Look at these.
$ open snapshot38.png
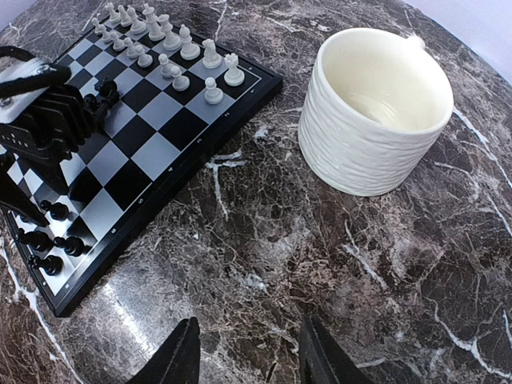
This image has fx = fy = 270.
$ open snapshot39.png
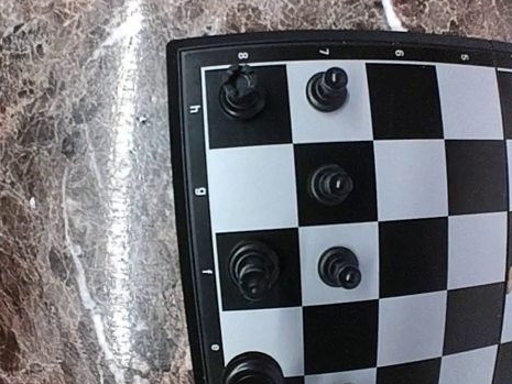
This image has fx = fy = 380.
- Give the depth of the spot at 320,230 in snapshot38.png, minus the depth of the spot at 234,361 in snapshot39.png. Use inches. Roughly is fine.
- 4 inches
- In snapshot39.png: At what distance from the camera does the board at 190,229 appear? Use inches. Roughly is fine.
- 6 inches
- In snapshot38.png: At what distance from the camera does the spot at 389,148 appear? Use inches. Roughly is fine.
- 5 inches
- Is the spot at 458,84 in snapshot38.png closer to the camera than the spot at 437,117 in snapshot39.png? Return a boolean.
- False
